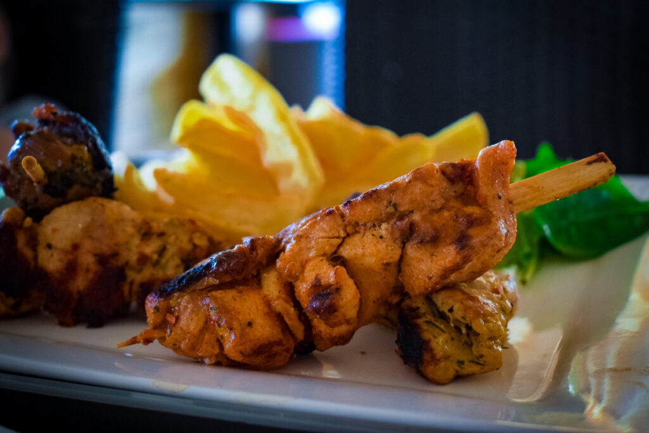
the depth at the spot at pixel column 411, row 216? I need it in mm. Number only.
253

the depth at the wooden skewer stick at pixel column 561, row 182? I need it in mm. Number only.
257

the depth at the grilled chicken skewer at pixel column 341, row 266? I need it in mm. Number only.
254

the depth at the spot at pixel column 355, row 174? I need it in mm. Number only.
385

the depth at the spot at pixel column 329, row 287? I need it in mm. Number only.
250

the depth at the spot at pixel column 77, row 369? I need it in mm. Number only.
248

